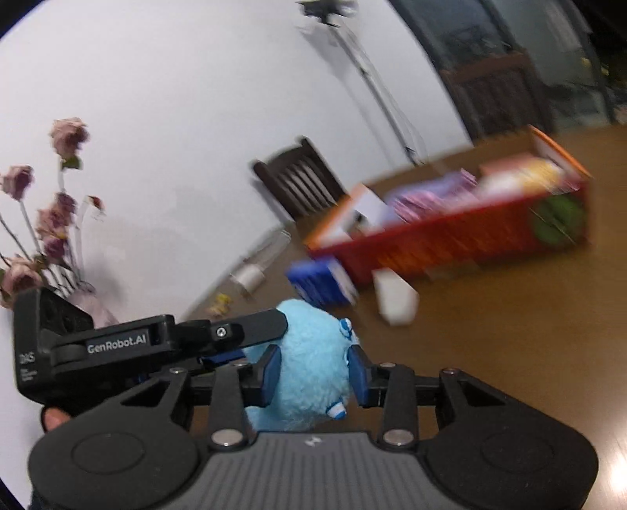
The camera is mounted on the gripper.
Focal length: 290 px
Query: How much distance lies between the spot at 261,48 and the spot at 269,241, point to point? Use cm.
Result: 107.5 centimeters
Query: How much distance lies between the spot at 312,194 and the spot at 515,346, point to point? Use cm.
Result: 102.4 centimeters
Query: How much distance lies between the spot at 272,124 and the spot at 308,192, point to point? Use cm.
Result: 34.2 centimeters
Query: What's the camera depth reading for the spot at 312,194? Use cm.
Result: 110.3 centimeters
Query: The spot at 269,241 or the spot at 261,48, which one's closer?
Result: the spot at 269,241
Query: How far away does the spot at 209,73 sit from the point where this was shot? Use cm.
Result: 84.9 centimeters
